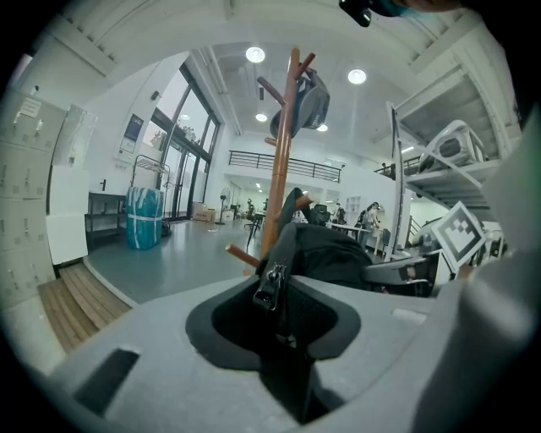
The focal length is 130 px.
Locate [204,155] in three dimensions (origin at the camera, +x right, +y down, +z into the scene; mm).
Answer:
(-2482, -2226, 4268)

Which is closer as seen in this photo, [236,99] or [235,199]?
[236,99]

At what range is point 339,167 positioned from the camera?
5.467 m

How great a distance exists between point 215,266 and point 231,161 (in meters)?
5.424

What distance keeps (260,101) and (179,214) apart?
4900 mm

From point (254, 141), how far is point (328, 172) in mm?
3880

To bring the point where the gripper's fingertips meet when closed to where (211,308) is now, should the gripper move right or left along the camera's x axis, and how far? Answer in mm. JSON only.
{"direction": "left", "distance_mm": 41}

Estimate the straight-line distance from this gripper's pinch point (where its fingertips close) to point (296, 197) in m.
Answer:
0.113

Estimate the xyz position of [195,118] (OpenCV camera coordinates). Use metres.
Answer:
(-2.458, -3.158, 3.299)

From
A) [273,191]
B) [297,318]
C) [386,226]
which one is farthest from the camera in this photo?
[386,226]

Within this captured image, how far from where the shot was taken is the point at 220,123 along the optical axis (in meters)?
4.776

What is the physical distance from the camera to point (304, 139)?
18.238ft

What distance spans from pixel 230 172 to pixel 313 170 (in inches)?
152.43

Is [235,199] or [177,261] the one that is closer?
[177,261]

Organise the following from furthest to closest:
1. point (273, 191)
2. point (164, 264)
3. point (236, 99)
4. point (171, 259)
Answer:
1. point (236, 99)
2. point (171, 259)
3. point (164, 264)
4. point (273, 191)

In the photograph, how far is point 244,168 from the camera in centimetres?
578.7

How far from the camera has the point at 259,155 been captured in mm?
5758

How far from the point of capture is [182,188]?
359.4 cm

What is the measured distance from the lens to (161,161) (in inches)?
96.32

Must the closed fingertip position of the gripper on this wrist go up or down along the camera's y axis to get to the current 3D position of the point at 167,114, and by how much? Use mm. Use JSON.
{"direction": "up", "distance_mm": 2482}

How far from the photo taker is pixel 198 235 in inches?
107.21

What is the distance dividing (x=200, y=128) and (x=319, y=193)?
548.7 centimetres

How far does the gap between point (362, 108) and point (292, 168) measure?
3670 mm

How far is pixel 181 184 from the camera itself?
3.496 meters

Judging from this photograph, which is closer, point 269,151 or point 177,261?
point 177,261

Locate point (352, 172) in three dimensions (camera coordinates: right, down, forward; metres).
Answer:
(3.558, -1.773, 4.804)

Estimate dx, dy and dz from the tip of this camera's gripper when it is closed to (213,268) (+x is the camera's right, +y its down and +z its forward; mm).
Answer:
(-754, 666, 1425)
